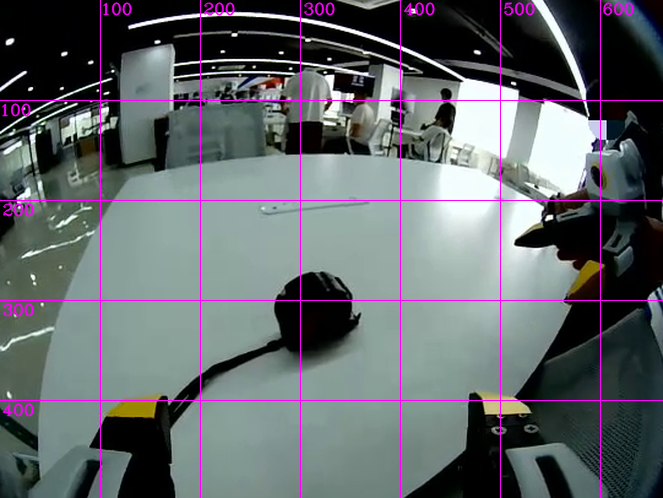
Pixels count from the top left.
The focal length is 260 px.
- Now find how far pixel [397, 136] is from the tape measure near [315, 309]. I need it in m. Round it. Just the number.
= 5.0
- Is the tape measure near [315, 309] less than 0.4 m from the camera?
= yep
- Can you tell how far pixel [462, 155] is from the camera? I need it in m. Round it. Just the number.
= 5.0
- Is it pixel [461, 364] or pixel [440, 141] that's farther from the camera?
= pixel [440, 141]
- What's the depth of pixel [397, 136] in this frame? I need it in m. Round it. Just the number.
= 4.6
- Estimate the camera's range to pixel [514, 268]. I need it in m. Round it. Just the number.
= 0.5
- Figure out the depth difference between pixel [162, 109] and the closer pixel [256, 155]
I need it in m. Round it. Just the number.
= 2.8
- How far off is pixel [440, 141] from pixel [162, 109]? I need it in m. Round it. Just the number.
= 5.3
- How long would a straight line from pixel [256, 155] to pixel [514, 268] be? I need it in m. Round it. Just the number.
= 1.1
